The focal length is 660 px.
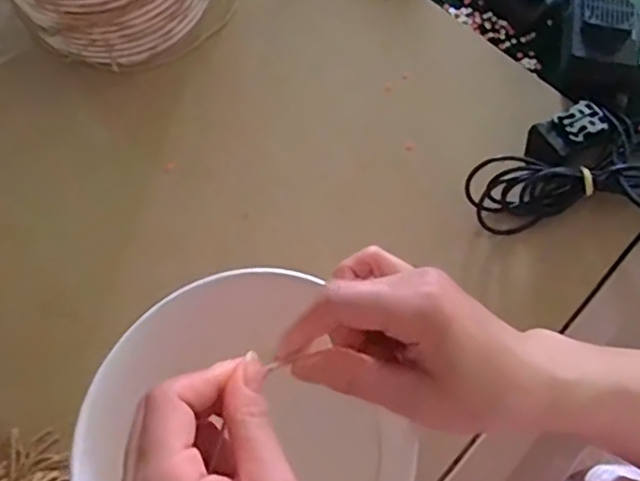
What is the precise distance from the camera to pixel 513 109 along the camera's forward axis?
52.5cm

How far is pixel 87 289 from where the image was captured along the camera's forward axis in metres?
0.503

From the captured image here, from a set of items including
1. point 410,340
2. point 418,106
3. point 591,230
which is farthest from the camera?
point 418,106

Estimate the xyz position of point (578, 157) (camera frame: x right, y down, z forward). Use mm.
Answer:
(195, -63, 475)

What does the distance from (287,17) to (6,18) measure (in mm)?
223

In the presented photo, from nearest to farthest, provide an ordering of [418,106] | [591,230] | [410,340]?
[410,340]
[591,230]
[418,106]

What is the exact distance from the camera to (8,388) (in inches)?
19.05

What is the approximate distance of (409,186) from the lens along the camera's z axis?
0.511 m

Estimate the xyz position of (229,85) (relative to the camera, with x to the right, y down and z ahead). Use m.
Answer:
(-0.076, -0.134, 0.566)

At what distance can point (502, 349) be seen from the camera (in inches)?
11.45

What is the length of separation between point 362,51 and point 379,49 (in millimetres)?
15

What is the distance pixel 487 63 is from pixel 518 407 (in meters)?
0.342

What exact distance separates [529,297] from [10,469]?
370mm

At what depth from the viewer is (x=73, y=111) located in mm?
556

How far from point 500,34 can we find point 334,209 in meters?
0.227

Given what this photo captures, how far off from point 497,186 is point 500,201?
12 mm

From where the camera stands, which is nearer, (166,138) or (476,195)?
(476,195)

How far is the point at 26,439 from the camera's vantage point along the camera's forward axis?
0.468 metres

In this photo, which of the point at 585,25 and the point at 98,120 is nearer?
the point at 585,25

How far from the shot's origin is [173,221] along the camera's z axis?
0.512 metres

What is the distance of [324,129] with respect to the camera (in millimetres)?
545

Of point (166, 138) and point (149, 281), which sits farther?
point (166, 138)

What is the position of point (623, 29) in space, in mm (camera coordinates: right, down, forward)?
(243, -169, 497)
